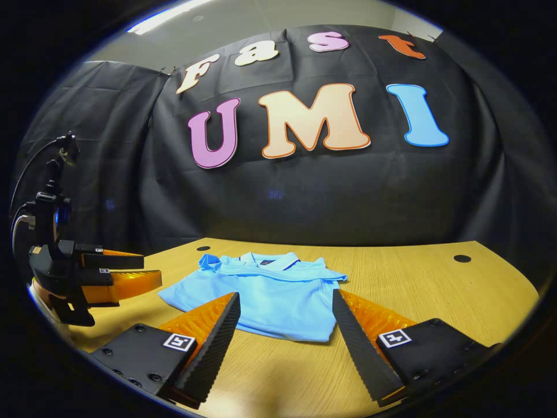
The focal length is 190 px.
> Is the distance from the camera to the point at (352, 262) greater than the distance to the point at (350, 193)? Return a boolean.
false
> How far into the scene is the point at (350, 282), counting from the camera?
33.4 cm
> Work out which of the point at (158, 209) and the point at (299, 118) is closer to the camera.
the point at (299, 118)
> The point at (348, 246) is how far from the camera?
58.5 cm
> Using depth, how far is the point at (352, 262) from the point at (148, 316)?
49.0 cm
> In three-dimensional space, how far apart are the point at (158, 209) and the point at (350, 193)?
91.0 cm
